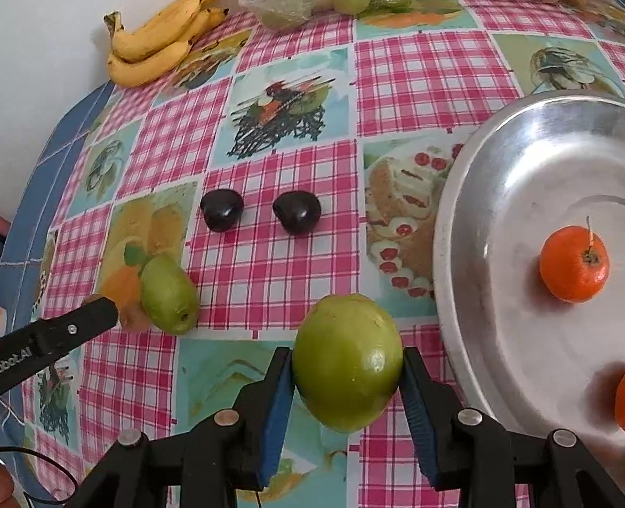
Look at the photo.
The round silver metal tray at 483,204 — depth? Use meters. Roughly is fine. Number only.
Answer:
0.15
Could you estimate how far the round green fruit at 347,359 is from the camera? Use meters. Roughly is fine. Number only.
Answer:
0.09
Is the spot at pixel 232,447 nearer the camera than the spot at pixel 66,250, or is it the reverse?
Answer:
spot at pixel 232,447
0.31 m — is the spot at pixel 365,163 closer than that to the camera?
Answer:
Yep
